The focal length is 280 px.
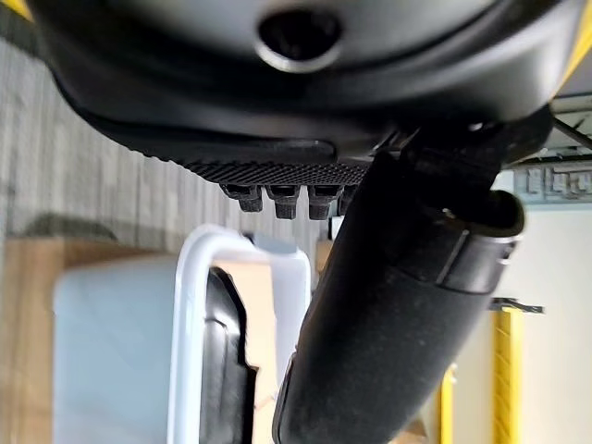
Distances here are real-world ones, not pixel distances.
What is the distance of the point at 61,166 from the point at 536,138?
2.499 feet

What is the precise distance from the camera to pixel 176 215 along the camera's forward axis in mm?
853

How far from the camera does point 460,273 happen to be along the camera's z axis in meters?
0.064

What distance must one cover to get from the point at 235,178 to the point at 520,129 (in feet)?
0.258

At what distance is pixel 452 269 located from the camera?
6.4 centimetres

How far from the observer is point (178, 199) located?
86.5 centimetres

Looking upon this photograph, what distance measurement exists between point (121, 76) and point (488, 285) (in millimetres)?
89

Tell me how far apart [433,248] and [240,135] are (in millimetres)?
51

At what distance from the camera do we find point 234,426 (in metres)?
0.422

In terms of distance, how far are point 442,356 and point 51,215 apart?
72.5 centimetres

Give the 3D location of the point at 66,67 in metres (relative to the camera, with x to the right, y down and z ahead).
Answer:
(-0.045, -0.031, 0.051)

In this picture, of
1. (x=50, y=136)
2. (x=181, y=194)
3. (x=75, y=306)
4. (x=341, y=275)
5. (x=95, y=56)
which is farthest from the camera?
(x=181, y=194)

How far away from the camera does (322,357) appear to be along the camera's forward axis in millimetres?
84

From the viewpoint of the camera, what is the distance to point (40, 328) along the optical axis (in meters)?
0.453

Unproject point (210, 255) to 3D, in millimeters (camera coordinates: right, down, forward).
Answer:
(-118, 27, 335)

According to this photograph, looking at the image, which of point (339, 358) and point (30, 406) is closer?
point (339, 358)

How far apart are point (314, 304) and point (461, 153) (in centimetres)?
5.8

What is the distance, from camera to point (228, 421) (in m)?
0.416

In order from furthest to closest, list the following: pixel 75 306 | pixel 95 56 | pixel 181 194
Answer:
1. pixel 181 194
2. pixel 75 306
3. pixel 95 56

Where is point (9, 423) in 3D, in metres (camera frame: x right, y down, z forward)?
(-0.523, 0.333, 0.467)

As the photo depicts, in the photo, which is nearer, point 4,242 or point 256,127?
point 256,127

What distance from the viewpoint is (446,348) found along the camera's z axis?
0.074 m

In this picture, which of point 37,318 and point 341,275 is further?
point 37,318
